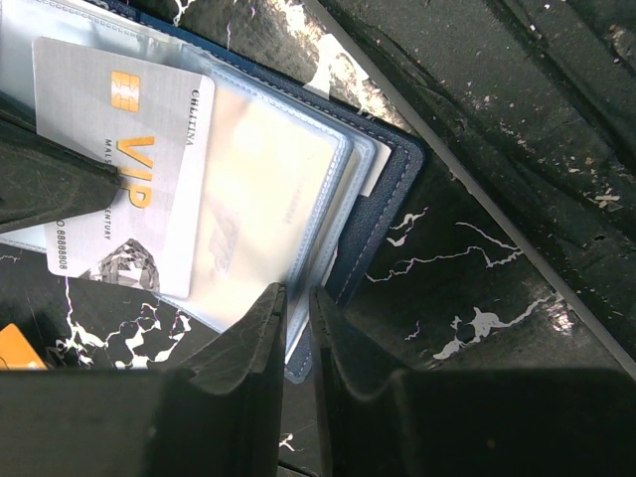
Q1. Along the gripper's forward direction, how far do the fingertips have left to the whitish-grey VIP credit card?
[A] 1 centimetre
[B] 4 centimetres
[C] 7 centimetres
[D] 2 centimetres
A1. B

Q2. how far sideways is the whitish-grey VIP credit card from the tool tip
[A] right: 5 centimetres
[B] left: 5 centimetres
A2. B

